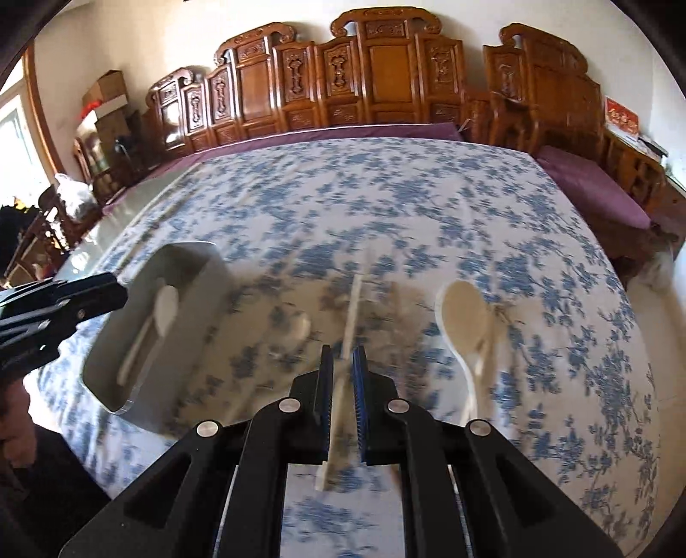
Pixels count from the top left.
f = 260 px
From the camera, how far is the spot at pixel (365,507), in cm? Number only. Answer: 13.5
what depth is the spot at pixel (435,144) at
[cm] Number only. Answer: 52.4
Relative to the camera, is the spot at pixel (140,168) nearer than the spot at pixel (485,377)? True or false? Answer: False.
